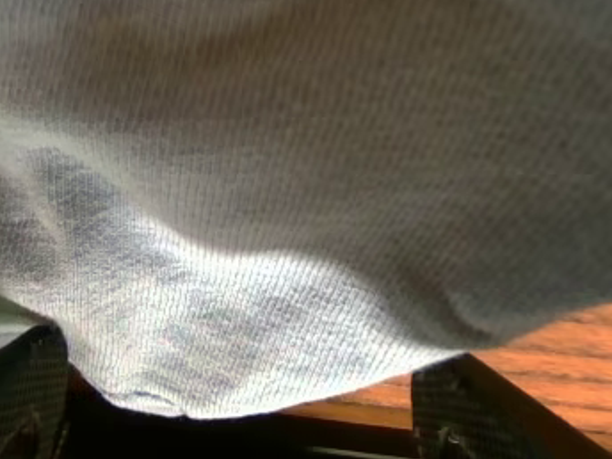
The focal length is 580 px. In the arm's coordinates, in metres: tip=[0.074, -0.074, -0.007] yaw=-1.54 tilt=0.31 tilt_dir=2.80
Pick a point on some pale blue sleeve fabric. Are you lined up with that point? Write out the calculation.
Pale blue sleeve fabric: pixel (283, 105)
Spot straight below the gripper: (237, 359)
Error right in the picture: about 0.005 m
Error up in the picture: about 0.052 m
Picture right, in the arm's axes = (cos(yaw), sin(yaw)) = (cos(-1.54), sin(-1.54)) = (0.031, -1.000)
Picture up, in the arm's axes = (-sin(yaw), cos(yaw)) = (1.000, 0.031)
Move = error right * picture right + error up * picture up = 0.005 * (0.031, -1.000) + 0.052 * (1.000, 0.031) = (0.052, -0.003) m
New position = tip + move = (0.074, -0.074) + (0.052, -0.003) = (0.126, -0.077) m
Distance to move = sqrt(0.052^2 + (-0.003)^2) = 0.052 m
Lined up (within 0.02 m)? 0.052 >= 0.02, so no
